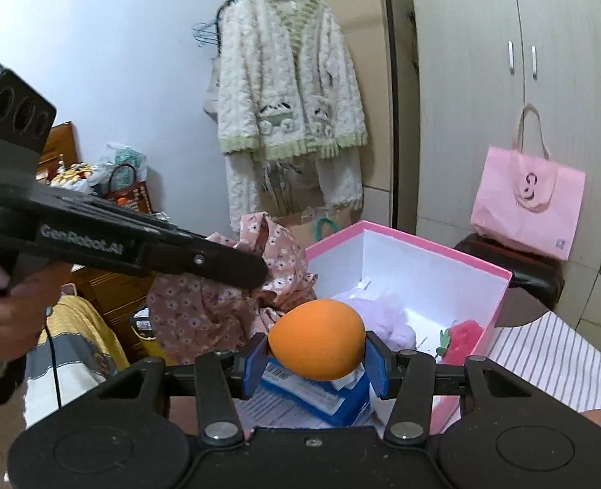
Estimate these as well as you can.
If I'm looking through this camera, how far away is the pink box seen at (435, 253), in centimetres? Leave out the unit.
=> 33.7
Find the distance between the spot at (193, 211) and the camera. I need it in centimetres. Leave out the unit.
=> 156.1
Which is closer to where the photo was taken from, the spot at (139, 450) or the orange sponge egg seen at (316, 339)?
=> spot at (139, 450)
